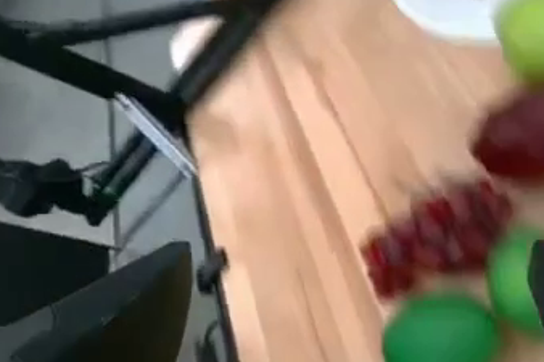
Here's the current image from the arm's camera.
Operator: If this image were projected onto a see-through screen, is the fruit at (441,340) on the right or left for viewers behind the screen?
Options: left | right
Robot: left
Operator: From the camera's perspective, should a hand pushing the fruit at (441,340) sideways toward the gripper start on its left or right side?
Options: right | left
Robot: right
